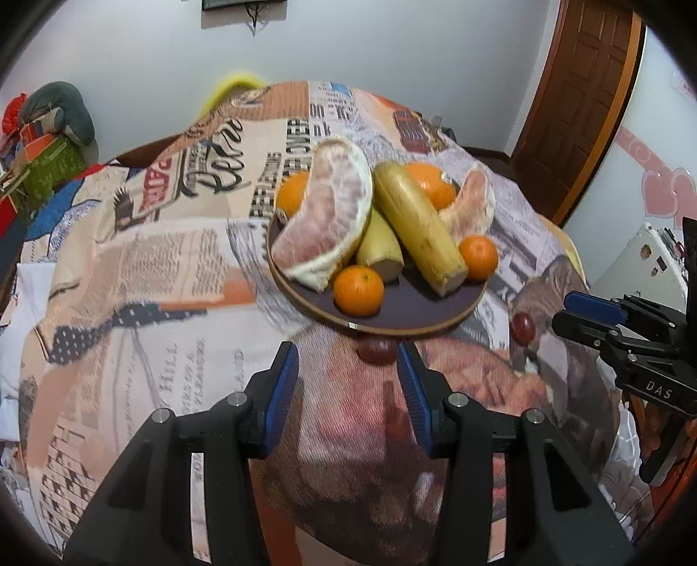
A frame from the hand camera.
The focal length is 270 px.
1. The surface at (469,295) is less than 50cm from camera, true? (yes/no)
Yes
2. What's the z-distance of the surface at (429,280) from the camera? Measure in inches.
7.5in.
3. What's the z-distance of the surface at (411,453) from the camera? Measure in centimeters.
Looks like 12.5cm.
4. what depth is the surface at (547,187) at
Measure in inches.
Roughly 62.7in.
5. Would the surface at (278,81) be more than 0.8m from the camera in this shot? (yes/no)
Yes
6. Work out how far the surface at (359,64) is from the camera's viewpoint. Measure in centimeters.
About 111.1cm from the camera.
